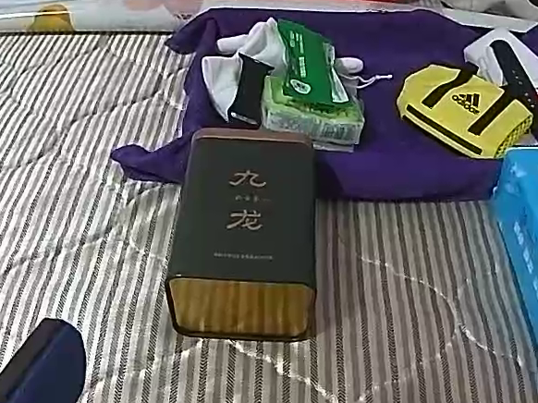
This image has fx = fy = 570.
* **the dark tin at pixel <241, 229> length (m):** 0.131
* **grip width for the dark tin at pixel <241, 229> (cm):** 7.8
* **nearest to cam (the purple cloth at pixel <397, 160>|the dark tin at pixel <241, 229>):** dark tin
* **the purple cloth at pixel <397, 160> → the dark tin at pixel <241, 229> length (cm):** 14.0
